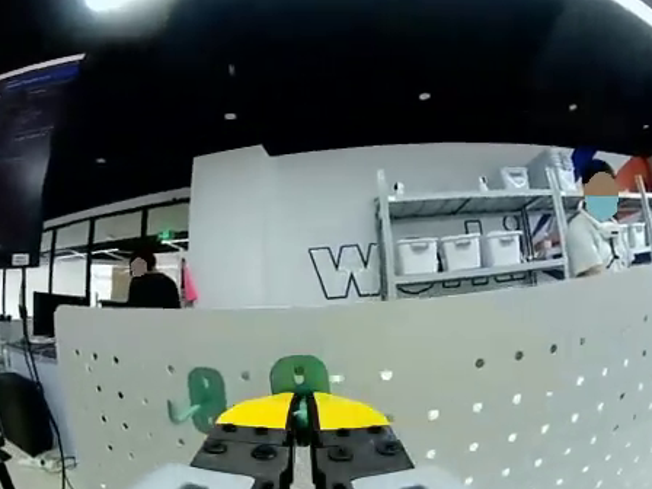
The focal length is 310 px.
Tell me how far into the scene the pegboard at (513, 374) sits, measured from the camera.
5.4 inches
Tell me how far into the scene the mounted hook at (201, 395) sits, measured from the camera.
6.2 inches
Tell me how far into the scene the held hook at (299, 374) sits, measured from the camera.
4.8 inches
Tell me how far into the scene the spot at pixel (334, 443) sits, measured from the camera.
2.8 inches
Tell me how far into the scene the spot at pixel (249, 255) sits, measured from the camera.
105.6 inches
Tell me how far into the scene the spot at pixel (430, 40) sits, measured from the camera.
70.8 inches
